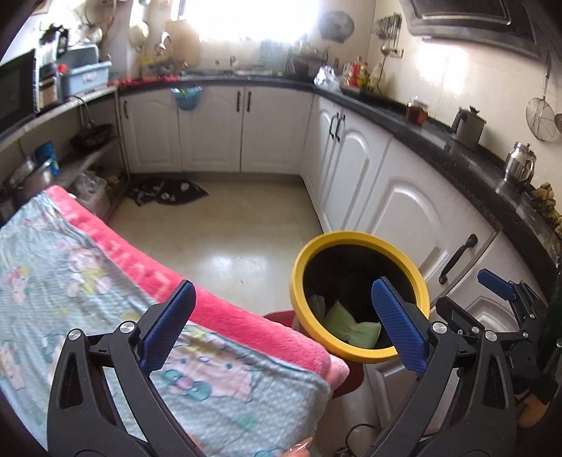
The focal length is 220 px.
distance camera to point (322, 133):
105.8cm.
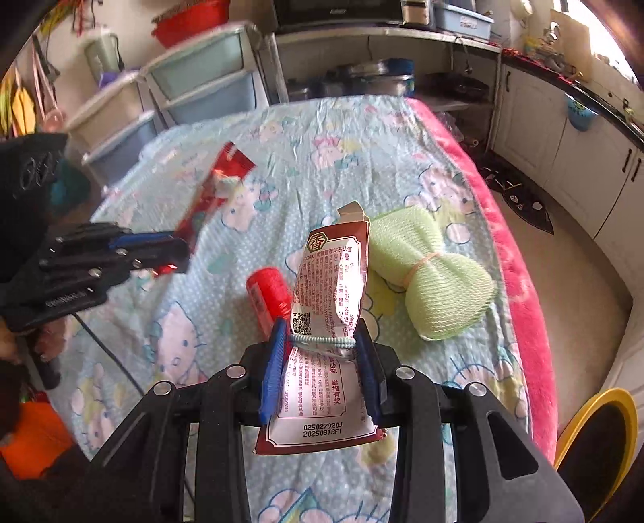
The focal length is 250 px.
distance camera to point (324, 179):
31.4cm.
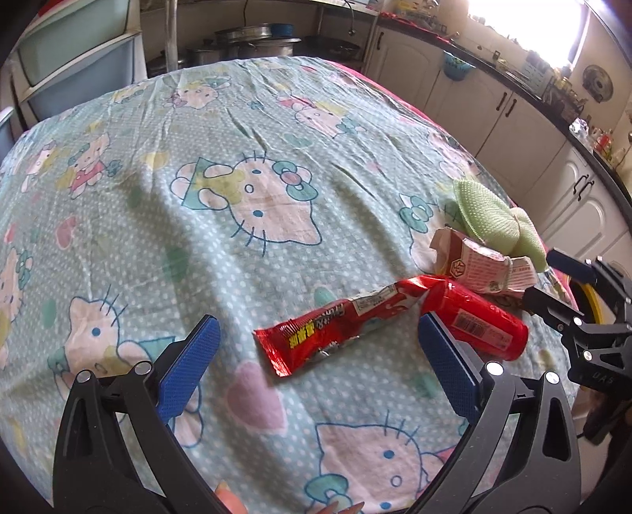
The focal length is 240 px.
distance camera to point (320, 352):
11.4cm.
